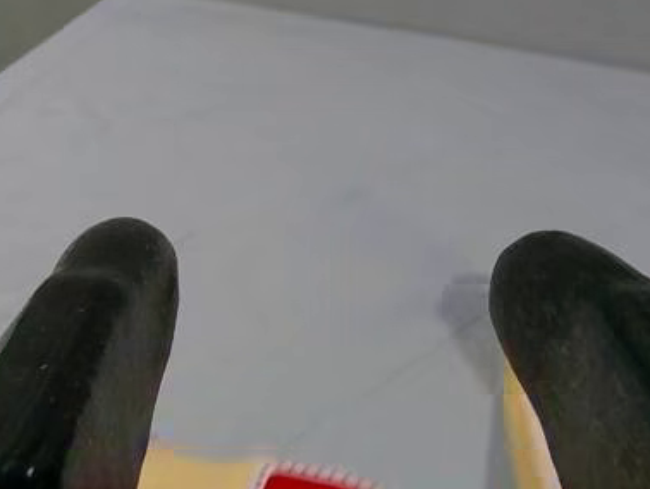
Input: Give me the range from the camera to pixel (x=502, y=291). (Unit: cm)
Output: The camera is 10.4 centimetres from pixel (x=502, y=291).
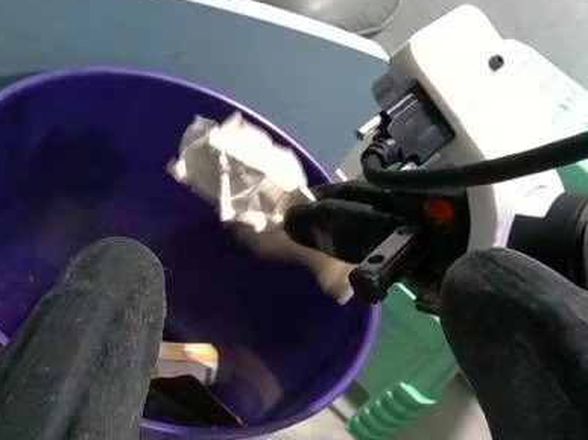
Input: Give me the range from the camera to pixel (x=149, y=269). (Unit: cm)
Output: The camera is 9.2 centimetres from pixel (x=149, y=269).
